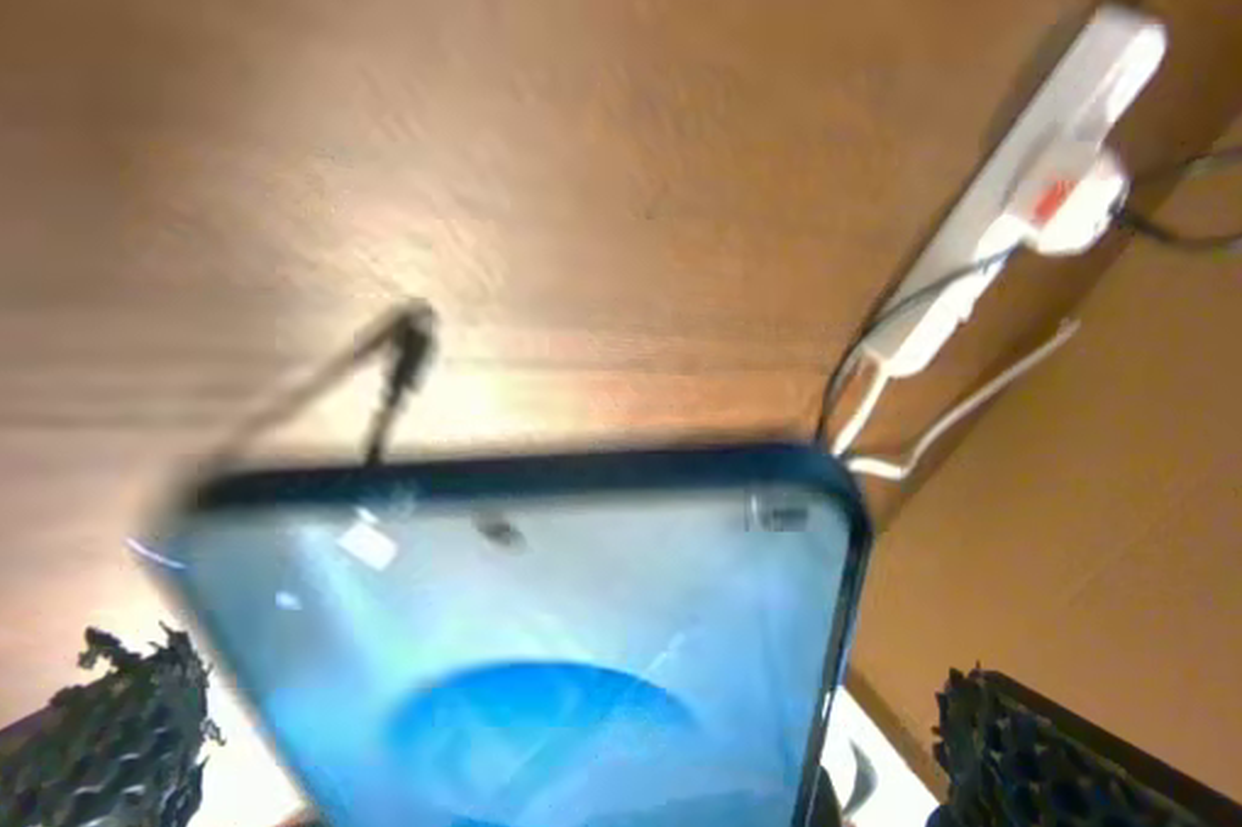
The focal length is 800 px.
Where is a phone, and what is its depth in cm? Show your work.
Pixel: (525, 635)
Edges: (218, 653), (845, 653)
Apparent size = 845 - 218 = 627 px
Actual size: about 6.6 cm
Depth = focal length * actual size / apparent size = 800 * 6.6 / 627 = 8.4 cm
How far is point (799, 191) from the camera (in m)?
0.328
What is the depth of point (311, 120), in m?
0.184
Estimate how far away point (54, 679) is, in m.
0.254
